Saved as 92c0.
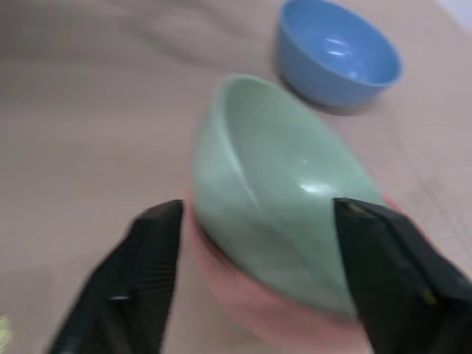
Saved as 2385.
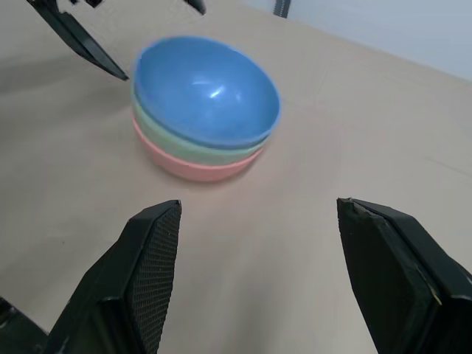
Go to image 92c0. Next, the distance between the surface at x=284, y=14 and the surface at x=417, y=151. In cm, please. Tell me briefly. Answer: About 21.1 centimeters, straight-line.
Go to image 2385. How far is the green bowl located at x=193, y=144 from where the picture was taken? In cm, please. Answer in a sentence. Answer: The camera is 24.7 centimeters from the green bowl located at x=193, y=144.
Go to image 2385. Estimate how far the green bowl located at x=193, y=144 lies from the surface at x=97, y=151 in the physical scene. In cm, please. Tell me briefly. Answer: Roughly 11.6 centimeters in a straight line.
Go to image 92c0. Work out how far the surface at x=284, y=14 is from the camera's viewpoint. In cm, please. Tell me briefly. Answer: Close to 28.8 centimeters.
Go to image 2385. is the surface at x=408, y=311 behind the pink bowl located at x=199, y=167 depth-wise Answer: no
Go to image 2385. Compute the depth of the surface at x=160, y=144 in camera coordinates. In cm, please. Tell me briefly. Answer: 25.8 centimeters, roughly.
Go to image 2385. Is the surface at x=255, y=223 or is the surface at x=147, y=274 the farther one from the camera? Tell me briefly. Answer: the surface at x=255, y=223
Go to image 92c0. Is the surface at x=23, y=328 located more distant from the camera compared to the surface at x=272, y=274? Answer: yes
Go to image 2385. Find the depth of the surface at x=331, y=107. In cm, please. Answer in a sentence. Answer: I'd estimate 44.3 centimeters.
